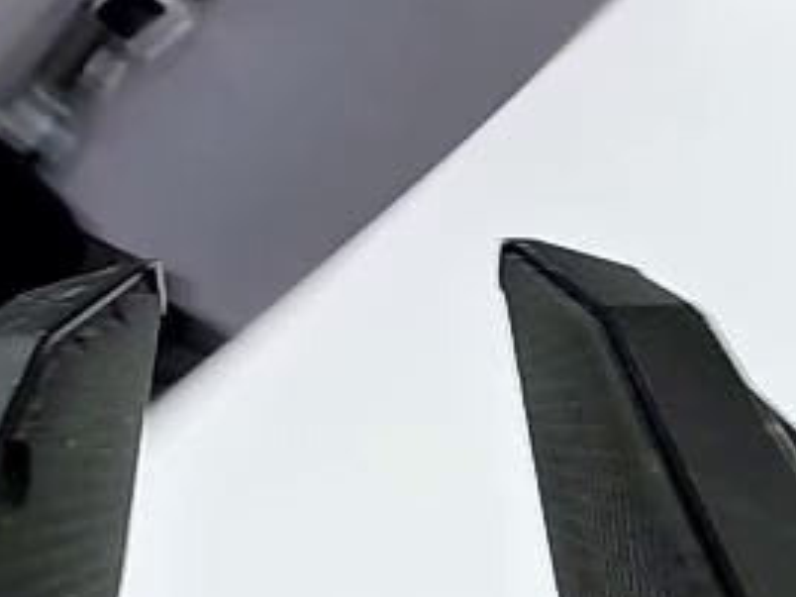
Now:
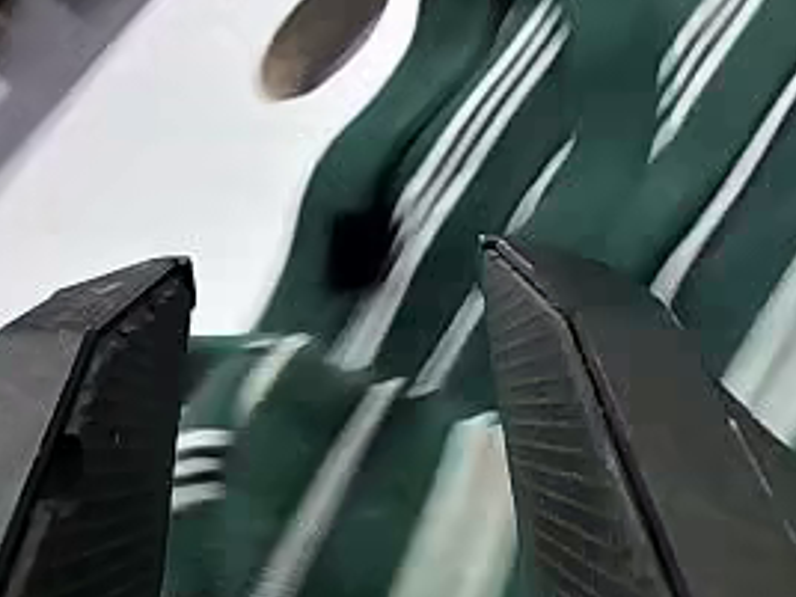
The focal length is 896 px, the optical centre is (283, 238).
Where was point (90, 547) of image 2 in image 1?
on the gripper
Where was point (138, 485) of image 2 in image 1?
on the gripper
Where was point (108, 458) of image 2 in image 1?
on the gripper
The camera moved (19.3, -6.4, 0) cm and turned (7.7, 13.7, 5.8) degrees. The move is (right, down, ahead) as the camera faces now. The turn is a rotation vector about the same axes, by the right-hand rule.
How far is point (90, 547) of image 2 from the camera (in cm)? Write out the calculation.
Match in image 1: it moves with the camera, so can't triangulate
Estimated depth ≈ 6.7 cm
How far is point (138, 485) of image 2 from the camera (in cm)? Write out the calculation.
Match in image 1: it moves with the camera, so can't triangulate
Estimated depth ≈ 7.8 cm
